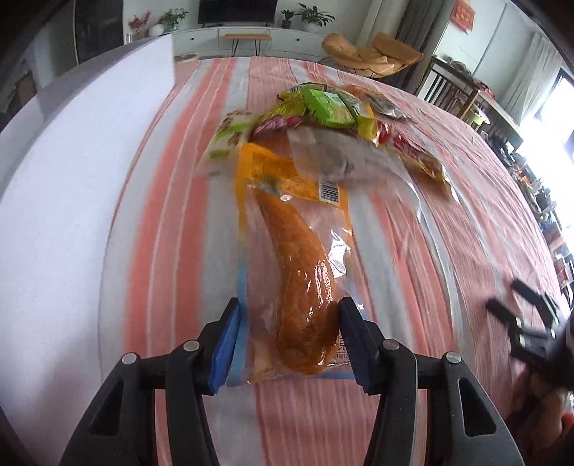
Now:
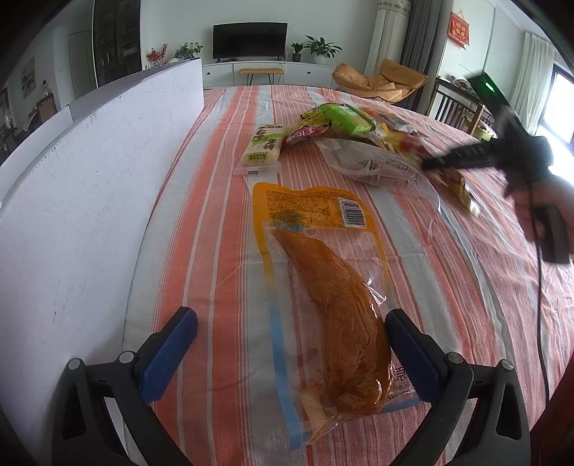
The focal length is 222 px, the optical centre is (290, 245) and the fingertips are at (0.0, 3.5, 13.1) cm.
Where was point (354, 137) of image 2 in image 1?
[332, 127]
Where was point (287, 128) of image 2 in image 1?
[257, 116]
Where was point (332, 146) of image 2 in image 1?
[306, 138]
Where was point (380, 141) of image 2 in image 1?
[362, 132]
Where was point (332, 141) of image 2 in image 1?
[307, 131]
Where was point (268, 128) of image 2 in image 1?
[236, 116]
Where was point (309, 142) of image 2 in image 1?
[281, 132]
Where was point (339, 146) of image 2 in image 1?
[313, 138]
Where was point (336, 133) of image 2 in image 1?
[313, 121]
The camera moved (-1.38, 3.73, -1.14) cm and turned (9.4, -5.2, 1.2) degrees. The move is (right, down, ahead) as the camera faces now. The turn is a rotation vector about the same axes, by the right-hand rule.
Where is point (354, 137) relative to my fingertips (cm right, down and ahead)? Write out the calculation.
In image 1: (332, 127)
Lens distortion: noticeable, but triangulation still works here
Without the rotation = (332, 127) rotated by (-9.4, 5.2, -1.2) degrees = (348, 168)
Disparity in y = 168 - 137 = 31 px
Pixels from centre = 168 - 245 = -77 px
Depth = (focal length × move down - pixels from centre × move ahead) / disparity = (222 × 3.73 - (-77) × (-1.14)) / 31 = (828.06 - 87.78) / 31 = 740.28 / 31 = 23.9 cm
Right of the camera ≈ 7.8 cm
Down from the camera ≈ -13.2 cm
From the fingertips = (right, down, depth) - fingertips = (7.8, -13.2, 23.9) - (0.0, 3.5, 13.1) = (7.8, -16.7, 10.8) cm
Between the fingers? no
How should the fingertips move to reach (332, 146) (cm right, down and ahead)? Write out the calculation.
In image 1: (306, 138)
Lens distortion: small
Without the rotation = (306, 138) rotated by (-9.4, 5.2, -1.2) degrees = (323, 179)
Disparity in y = 179 - 146 = 33 px
Pixels from centre = 179 - 245 = -66 px
Depth = (focal length × move down - pixels from centre × move ahead) / disparity = (222 × 3.73 - (-66) × (-1.14)) / 33 = (828.06 - 75.24) / 33 = 752.82 / 33 = 22.8 cm
Right of the camera ≈ 4.7 cm
Down from the camera ≈ -11.2 cm
From the fingertips = (right, down, depth) - fingertips = (4.7, -11.2, 22.8) - (0.0, 3.5, 13.1) = (4.7, -14.7, 9.7) cm
Between the fingers? no
